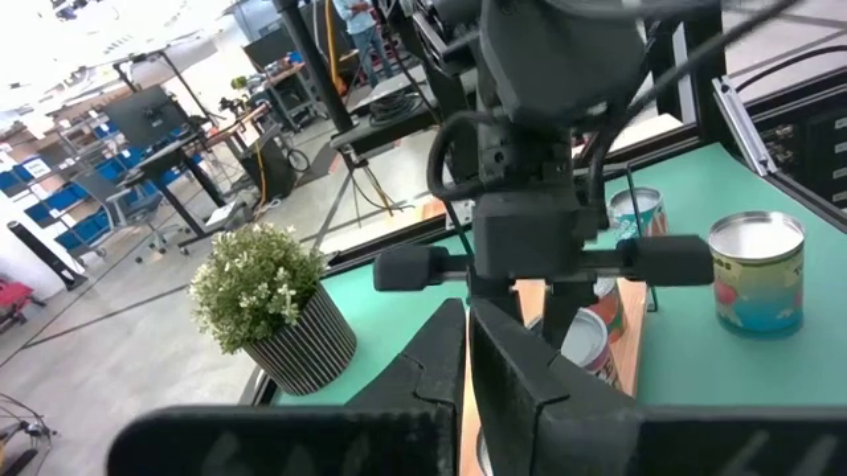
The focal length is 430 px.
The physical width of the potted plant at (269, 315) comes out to 15.5 centimetres.
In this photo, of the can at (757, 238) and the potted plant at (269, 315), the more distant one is the potted plant.
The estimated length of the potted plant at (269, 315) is 22.9 centimetres.
